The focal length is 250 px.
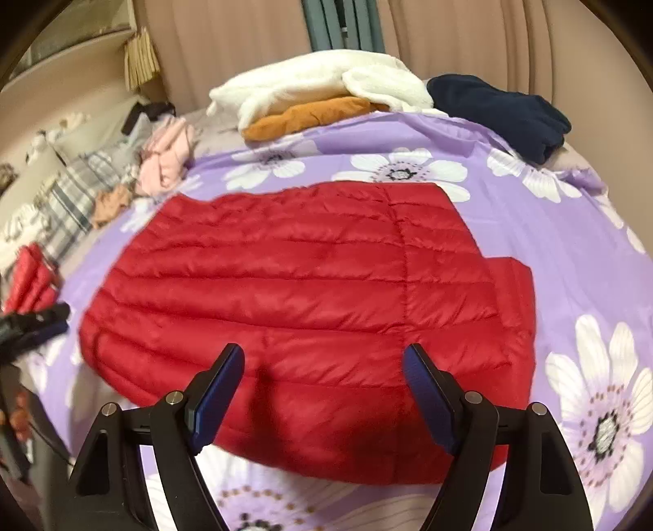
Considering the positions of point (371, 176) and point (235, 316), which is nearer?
point (235, 316)

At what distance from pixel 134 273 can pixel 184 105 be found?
163.5 centimetres

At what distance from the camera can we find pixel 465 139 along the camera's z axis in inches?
13.95

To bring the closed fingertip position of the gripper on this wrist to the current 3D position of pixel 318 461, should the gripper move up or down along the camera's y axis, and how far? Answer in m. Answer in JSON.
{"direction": "down", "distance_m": 0.059}

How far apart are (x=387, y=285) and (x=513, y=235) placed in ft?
0.630

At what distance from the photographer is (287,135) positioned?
1.515 ft

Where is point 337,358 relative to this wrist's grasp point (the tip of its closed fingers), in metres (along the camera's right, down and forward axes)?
(0.006, 0.007, 0.004)

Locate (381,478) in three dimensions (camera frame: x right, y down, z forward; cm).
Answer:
(2.9, 10.2, 9.6)

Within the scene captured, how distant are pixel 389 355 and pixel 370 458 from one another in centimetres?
5.7

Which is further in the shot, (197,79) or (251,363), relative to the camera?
(197,79)

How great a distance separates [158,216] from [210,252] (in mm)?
159

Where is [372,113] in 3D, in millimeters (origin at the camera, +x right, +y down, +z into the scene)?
(91, -316, 400)

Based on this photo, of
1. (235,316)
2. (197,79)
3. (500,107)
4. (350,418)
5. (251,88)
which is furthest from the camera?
(197,79)

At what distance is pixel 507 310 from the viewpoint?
134 millimetres

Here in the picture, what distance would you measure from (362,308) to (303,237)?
3.06 inches

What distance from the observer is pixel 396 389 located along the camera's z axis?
0.119 m

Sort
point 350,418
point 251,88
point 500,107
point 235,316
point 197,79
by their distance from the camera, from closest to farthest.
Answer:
point 350,418 → point 235,316 → point 500,107 → point 251,88 → point 197,79

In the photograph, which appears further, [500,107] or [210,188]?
[210,188]

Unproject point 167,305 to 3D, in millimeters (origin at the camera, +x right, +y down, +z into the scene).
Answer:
(-127, 22, 174)

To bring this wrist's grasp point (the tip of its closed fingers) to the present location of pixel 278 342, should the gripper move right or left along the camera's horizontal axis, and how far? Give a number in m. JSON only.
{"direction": "left", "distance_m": 0.028}

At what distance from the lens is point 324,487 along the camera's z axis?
0.114 m

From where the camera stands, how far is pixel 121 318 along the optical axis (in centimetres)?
17.2

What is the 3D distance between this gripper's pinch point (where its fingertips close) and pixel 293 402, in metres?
0.035

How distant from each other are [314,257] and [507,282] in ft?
0.475

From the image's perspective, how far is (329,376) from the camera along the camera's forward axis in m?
0.129

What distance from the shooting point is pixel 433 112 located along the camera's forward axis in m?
0.378

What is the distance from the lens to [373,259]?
0.171 m
